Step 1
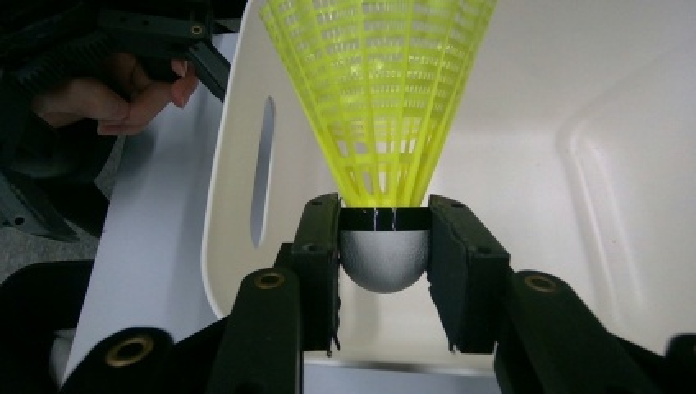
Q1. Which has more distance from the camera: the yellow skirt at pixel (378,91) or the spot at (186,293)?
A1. The spot at (186,293)

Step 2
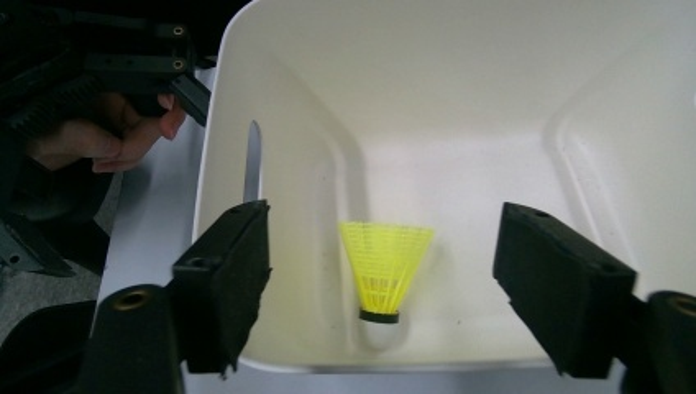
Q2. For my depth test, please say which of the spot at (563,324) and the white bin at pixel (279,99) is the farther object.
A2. The white bin at pixel (279,99)

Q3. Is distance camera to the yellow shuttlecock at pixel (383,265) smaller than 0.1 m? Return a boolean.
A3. False

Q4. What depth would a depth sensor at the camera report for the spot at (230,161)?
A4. 0.164 m

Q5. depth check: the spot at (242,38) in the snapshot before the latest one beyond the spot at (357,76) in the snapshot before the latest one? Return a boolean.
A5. True

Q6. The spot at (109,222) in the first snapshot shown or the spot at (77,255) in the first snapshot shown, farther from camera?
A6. The spot at (77,255) in the first snapshot shown

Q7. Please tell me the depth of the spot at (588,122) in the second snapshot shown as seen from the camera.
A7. 0.270 m

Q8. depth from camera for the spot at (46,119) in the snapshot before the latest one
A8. 0.203 m

